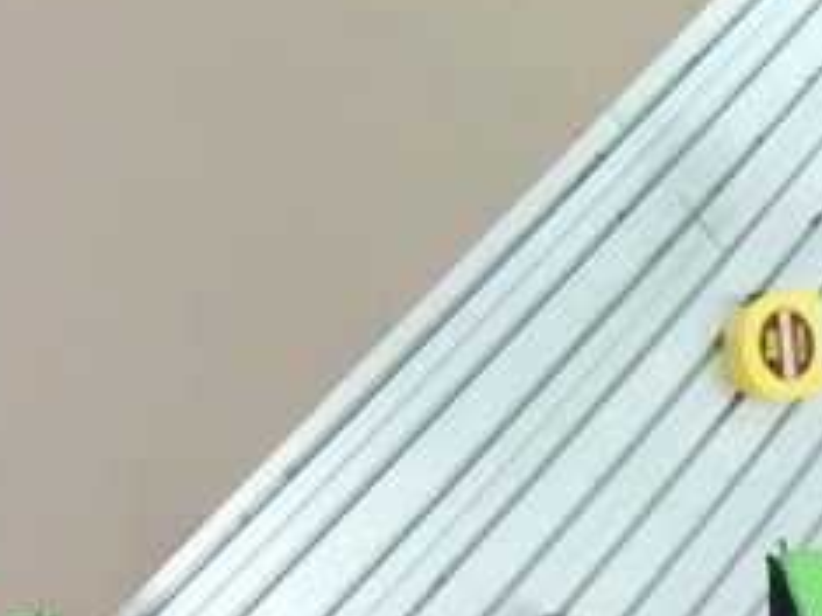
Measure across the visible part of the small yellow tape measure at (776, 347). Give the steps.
Physical span ≈ 5.5 cm
Endpoints: (776, 295), (776, 397)
Span in the image = 397 - 295 = 102 px
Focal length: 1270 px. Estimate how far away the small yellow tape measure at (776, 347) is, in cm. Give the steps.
Depth = focal length · physical span / span in the image = 1270 · 5.5 / 102 = 68.5 cm
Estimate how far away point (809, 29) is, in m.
0.737
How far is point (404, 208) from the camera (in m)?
0.472
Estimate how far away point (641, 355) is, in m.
0.663
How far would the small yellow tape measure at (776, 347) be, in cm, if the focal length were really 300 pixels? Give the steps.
Depth = focal length · physical span / span in the image = 300 · 5.5 / 102 = 16.2 cm
